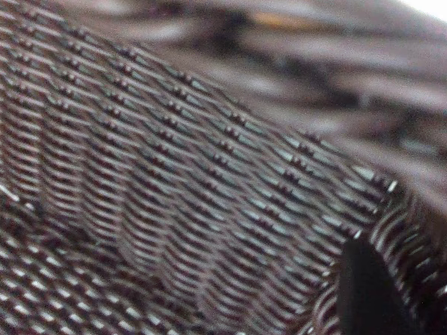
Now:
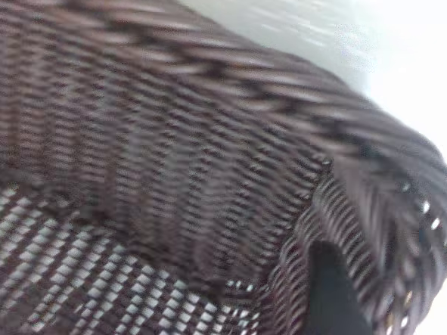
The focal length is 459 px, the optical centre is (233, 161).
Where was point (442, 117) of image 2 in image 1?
out of view
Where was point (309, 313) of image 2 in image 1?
on the gripper
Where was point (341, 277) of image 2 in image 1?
on the gripper
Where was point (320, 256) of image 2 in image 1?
on the gripper
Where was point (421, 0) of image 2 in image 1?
out of view
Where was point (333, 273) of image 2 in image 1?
on the gripper
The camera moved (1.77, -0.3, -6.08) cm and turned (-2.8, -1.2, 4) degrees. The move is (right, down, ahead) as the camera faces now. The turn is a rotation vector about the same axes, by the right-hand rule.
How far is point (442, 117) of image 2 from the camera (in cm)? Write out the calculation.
In image 1: out of view, so can't triangulate
Depth by eye ≈ 20.9 cm
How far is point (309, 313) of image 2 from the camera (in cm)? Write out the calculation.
In image 1: it moves with the camera, so can't triangulate
Depth by eye ≈ 9.1 cm
